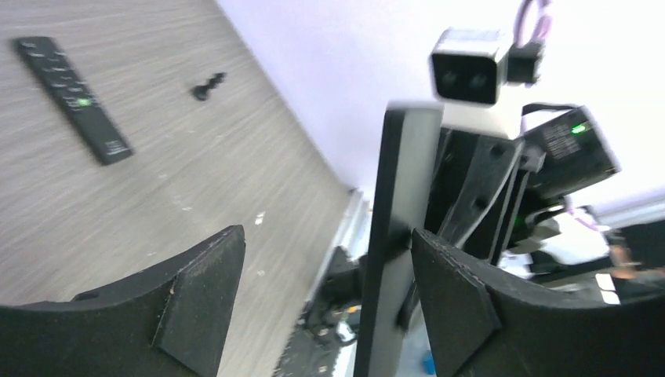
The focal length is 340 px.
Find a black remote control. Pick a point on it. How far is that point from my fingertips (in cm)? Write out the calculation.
Where the fingertips would meet: pixel (325, 231), depth: about 14.9 cm
Black remote control: pixel (45, 58), depth: about 36.3 cm
Ahead = object depth - fingertip depth = 36.3 - 14.9 = 21.4 cm
Right of the fingertips: about -30.8 cm
Down from the fingertips: about -16.0 cm
Distance = sqrt(ahead^2 + right^2 + down^2) = sqrt(21.4^2 + (-30.8)^2 + (-16.0)^2) = 40.8 cm
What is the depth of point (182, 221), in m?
0.435
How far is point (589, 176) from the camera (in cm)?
24.5
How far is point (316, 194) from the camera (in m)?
0.704
